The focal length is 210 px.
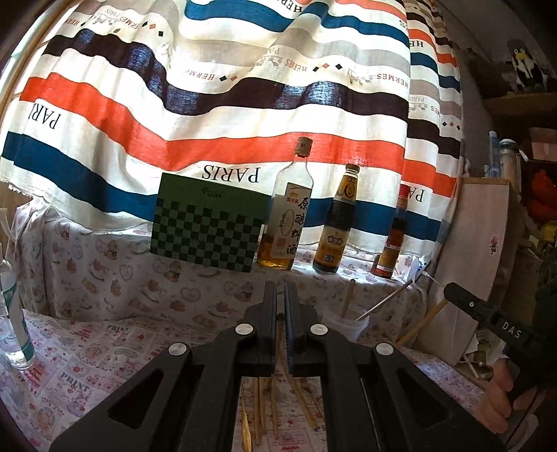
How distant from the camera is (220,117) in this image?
0.345 metres

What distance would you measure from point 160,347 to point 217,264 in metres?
0.178

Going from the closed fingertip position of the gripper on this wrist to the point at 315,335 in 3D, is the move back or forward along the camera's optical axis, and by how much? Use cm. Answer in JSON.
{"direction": "back", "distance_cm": 5.8}

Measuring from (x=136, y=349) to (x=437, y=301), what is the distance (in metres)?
0.714

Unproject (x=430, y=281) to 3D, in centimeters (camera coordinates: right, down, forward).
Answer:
(45.1, 14.6, 50.1)

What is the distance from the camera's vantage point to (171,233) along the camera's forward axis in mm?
308

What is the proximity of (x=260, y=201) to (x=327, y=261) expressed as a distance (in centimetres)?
21.3

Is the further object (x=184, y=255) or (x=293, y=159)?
(x=293, y=159)

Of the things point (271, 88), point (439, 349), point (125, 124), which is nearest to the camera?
point (125, 124)

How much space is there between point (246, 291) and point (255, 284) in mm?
19

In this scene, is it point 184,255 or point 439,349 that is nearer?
point 184,255

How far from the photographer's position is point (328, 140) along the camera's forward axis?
16.27 inches

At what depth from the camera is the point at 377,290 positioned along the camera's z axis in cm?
45.8

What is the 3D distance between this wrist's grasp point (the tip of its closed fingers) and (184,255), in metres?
0.243

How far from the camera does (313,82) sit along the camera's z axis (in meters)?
0.386

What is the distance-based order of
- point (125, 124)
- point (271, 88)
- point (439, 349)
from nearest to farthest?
point (125, 124), point (271, 88), point (439, 349)

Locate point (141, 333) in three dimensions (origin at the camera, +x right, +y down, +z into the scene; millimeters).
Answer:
(-239, 178, 290)

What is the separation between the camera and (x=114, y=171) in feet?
0.960

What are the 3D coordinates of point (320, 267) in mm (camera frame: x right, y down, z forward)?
(95, 78, 460)

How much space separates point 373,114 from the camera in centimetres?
40.1

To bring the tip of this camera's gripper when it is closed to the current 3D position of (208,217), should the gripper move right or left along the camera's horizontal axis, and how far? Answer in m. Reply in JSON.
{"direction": "left", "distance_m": 0.106}

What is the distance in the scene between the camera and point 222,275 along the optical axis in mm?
358

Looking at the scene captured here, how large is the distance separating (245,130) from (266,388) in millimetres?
459

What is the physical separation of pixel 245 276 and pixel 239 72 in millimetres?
427

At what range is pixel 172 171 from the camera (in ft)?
1.199

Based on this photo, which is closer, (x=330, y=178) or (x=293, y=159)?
(x=293, y=159)

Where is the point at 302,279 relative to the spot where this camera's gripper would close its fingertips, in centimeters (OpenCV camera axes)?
(4.9, 5.6, 27.3)
